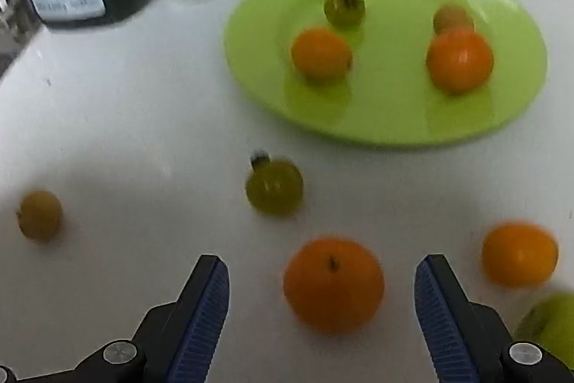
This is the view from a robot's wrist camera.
If you swept your eyes up from the bottom edge of the picture, which of the dark green fruit located at (275, 187) or the big orange located at (334, 283) would you come to first? Answer in JSON. Answer: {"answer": "the big orange"}
Turn the image a quarter turn counterclockwise. Which of the dark green fruit located at (275, 187) or the big orange located at (334, 283) would then be further right? Answer in JSON. Answer: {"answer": "the big orange"}
Assuming grippers parked at each side edge of the image and the closer one picks things up, will the left gripper pick up the green plate located at (515, 92)? Answer in JSON. Answer: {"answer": "no"}
